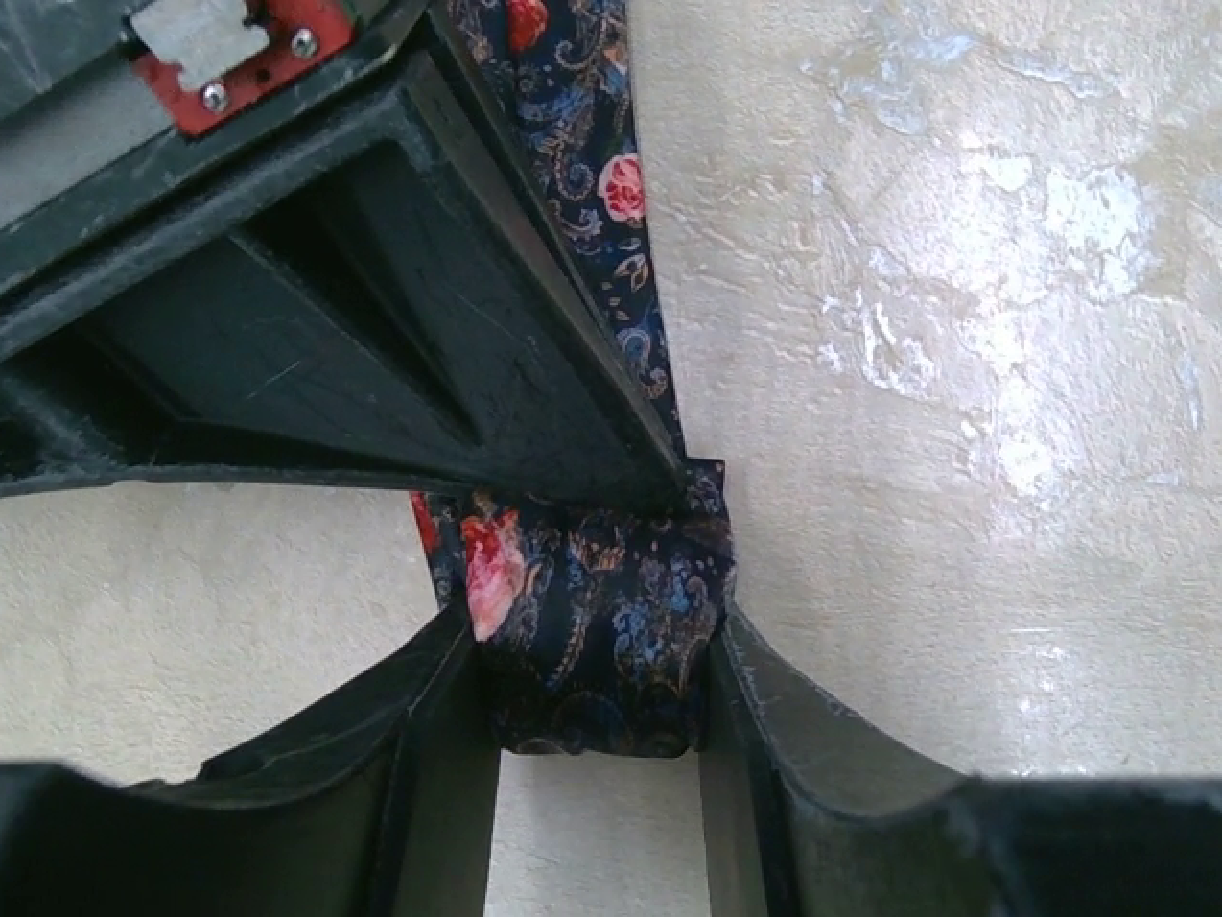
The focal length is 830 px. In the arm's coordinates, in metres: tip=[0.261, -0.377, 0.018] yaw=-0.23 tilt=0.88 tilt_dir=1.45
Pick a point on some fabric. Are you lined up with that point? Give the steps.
Fabric: pixel (591, 584)
Going straight down, the gripper lands at: (603, 600)
Error right in the image ≈ 0.005 m
Error up in the image ≈ 0.006 m
Image right, in the arm's axes = (cos(yaw), sin(yaw)) = (cos(-0.23), sin(-0.23)) = (0.974, -0.228)
Image up, in the arm's axes = (-sin(yaw), cos(yaw)) = (0.228, 0.974)
Move = error right * image right + error up * image up = 0.005 * (0.974, -0.228) + 0.006 * (0.228, 0.974) = (0.006, 0.005) m
Target = tip + move = (0.261, -0.377) + (0.006, 0.005) = (0.267, -0.372) m
Distance to move = sqrt(0.006^2 + 0.005^2) = 0.008 m
Lined up (within 0.02 m)? 0.008 < 0.02, so yes
